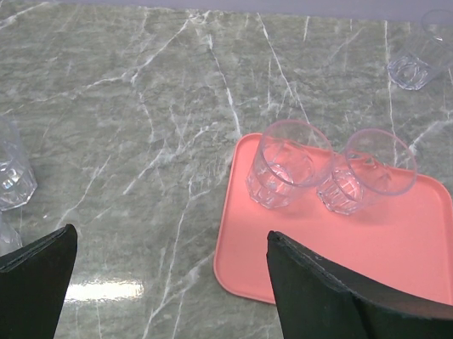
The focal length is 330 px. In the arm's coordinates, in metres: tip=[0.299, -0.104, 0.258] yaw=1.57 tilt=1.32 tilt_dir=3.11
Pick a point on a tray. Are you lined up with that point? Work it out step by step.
Tray: at (398, 242)
Spot straight below the gripper: (151, 304)
Error right in the picture ~ 0.314 m
Error up in the picture ~ 0.084 m
Picture right, in the arm's axes = (cos(yaw), sin(yaw)) = (cos(1.57), sin(1.57)) = (0.001, 1.000)
Picture up, in the arm's axes = (-sin(yaw), cos(yaw)) = (-1.000, 0.001)
Move = error right * picture right + error up * picture up = 0.314 * (0.001, 1.000) + 0.084 * (-1.000, 0.001) = (-0.084, 0.314) m
Goal = tip + move = (0.299, -0.104) + (-0.084, 0.314) = (0.215, 0.210) m
Distance to move = sqrt((-0.084)**2 + 0.314**2) = 0.325 m
Lined up (within 0.02 m)? 0.325 >= 0.02, so no
